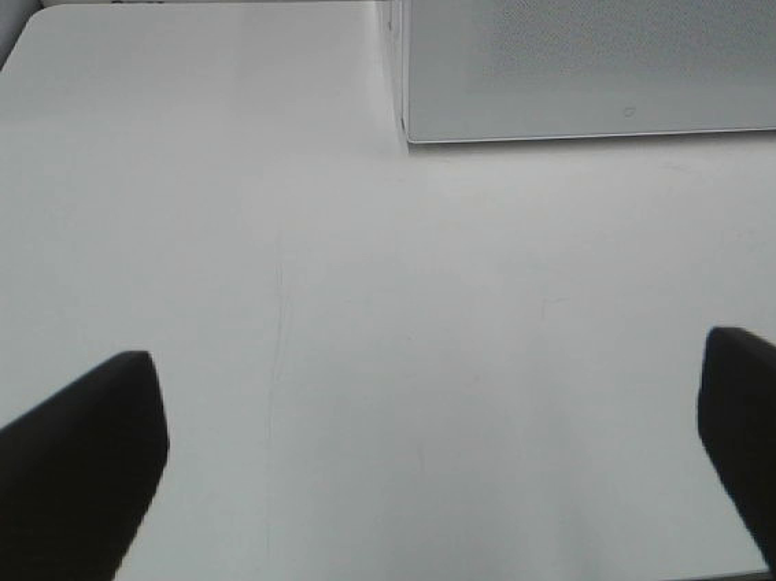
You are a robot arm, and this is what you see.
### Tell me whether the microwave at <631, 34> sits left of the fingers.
no

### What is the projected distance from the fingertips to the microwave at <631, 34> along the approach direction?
roughly 0.380 metres

